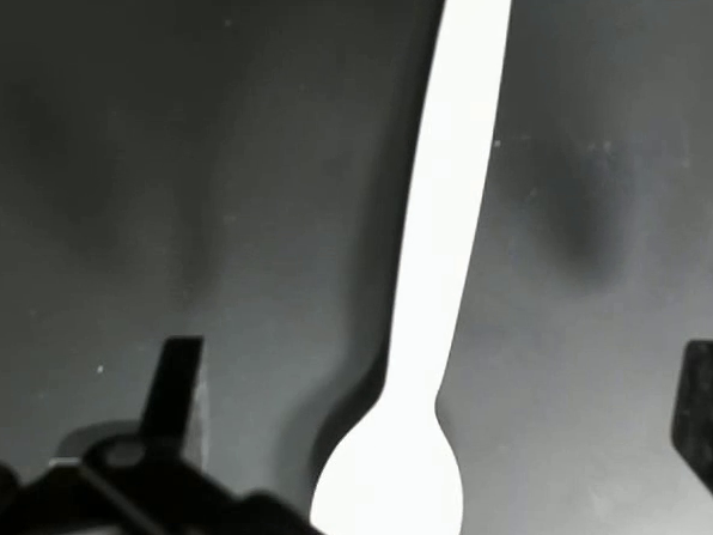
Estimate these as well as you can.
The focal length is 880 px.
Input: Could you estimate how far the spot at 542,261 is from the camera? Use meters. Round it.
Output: Around 0.18 meters
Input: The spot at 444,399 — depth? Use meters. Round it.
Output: Around 0.19 meters
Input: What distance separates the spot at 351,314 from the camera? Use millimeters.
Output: Around 177 millimeters
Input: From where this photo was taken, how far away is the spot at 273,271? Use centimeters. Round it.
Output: Around 17 centimeters
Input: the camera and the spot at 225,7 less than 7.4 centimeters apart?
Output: No
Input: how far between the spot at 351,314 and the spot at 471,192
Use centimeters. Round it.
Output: Around 3 centimeters
